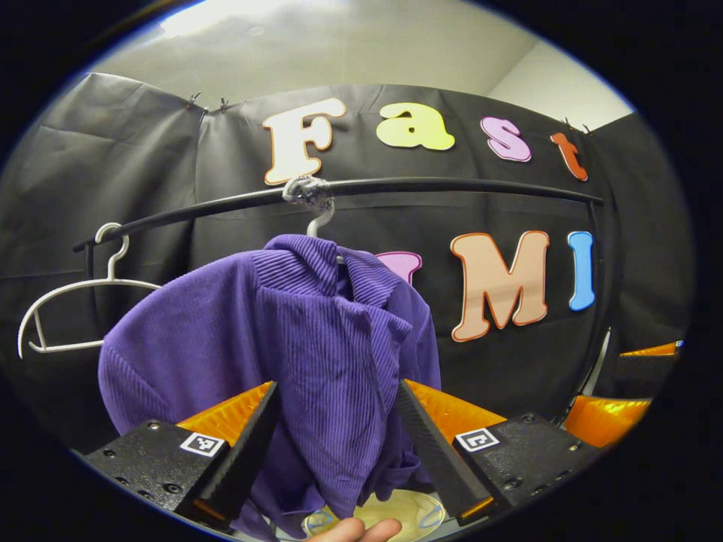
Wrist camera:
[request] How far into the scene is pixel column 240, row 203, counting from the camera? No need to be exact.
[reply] 217 mm.
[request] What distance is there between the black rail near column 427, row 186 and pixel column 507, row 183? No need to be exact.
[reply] 121 mm.
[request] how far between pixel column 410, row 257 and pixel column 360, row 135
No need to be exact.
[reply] 413 mm.
